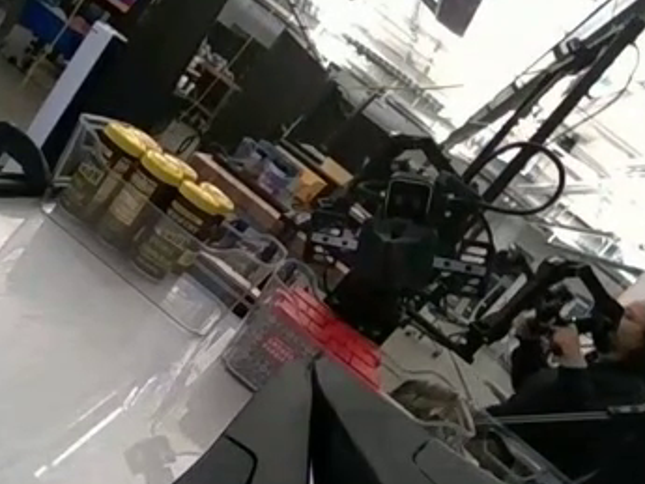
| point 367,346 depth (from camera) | 0.7 metres. |
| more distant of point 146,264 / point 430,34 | Point 430,34. |
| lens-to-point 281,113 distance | 3.8 metres. |
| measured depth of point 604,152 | 4.4 metres. |
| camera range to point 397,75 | 4.4 metres. |
